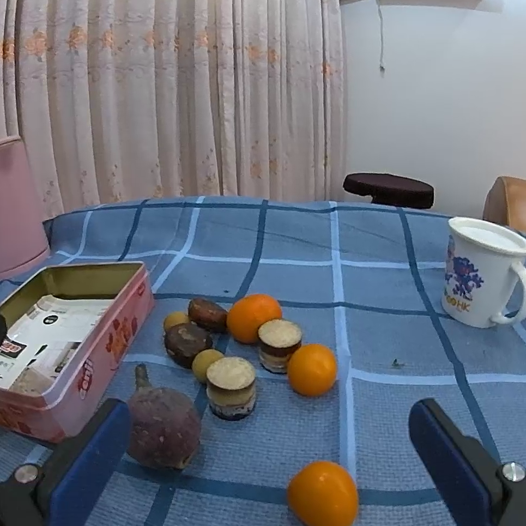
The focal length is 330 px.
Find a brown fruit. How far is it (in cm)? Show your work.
Position in the image: (186, 341)
Opposite edges: (170, 357), (201, 327)
Size in pixels = √((201 − 170)² + (357 − 327)²) = 43 px
Physical size ≈ 3.5 cm
Distance from the camera = focal length × physical size / size in pixels = 330 × 3.5 / 43 = 26.9 cm
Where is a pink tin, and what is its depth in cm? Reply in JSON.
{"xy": [53, 415], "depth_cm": 17.2}
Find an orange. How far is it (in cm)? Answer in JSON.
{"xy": [322, 493], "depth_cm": 14.2}
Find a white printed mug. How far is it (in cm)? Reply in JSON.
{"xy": [485, 257], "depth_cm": 26.3}
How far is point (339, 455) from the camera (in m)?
0.19
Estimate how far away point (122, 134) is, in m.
1.12
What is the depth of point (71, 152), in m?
0.96
